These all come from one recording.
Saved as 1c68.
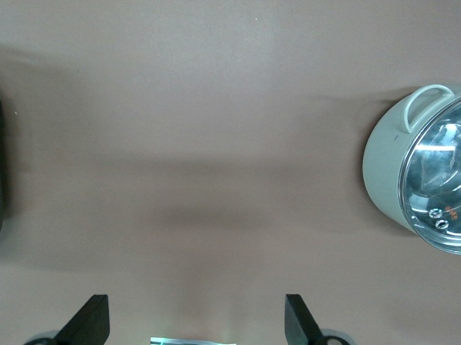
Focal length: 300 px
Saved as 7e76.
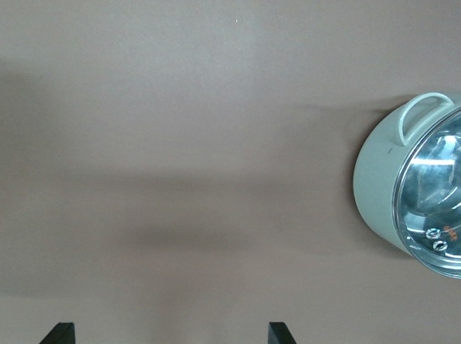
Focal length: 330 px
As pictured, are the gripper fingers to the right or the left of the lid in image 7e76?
left
